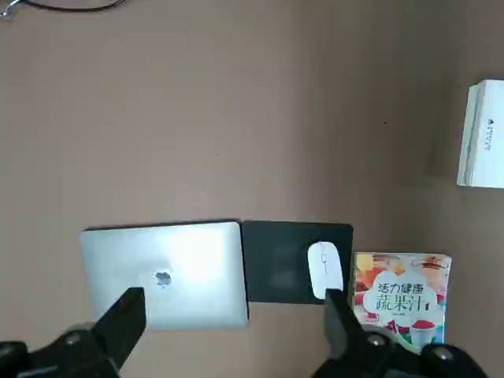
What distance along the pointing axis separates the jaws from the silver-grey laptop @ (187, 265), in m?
~0.40 m
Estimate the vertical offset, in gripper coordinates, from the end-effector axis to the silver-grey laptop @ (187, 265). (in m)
0.14 m down
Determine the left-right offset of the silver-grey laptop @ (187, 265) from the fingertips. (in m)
0.12 m left
